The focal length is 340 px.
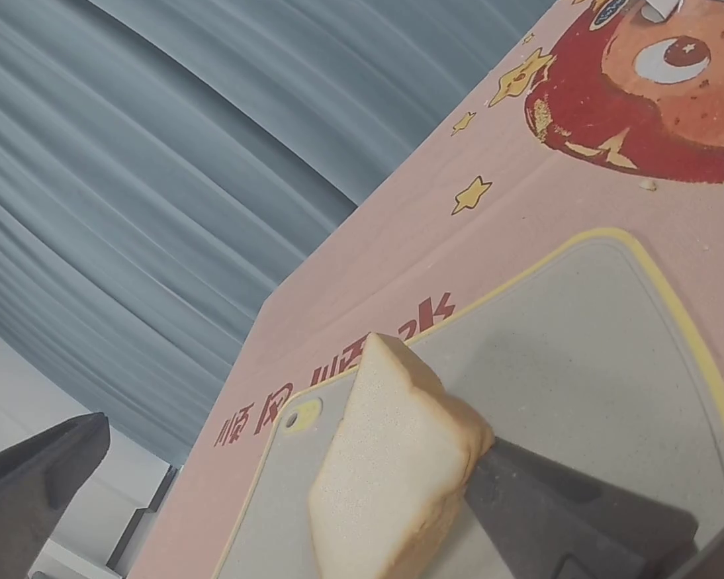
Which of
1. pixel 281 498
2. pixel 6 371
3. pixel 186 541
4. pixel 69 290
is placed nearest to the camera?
pixel 281 498

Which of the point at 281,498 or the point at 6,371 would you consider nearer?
the point at 281,498

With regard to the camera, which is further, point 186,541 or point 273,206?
point 273,206

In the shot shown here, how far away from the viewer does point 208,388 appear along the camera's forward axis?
1.756 m

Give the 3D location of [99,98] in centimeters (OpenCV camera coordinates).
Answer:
(-85.0, -64.1, 81.9)

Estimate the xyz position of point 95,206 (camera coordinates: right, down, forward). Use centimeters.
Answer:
(-107.2, -32.8, 110.0)

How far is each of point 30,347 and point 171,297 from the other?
1.929m

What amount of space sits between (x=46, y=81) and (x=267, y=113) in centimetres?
92.4

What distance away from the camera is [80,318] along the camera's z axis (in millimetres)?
1569

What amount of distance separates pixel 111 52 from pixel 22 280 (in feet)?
5.464

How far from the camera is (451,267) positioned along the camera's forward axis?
22.7 cm

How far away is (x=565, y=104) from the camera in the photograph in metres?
0.216

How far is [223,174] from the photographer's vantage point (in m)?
0.986

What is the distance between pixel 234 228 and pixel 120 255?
0.618 metres

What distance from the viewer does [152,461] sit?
8.544ft

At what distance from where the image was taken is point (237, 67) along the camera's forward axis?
30.98 inches

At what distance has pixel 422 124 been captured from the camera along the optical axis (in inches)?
35.03

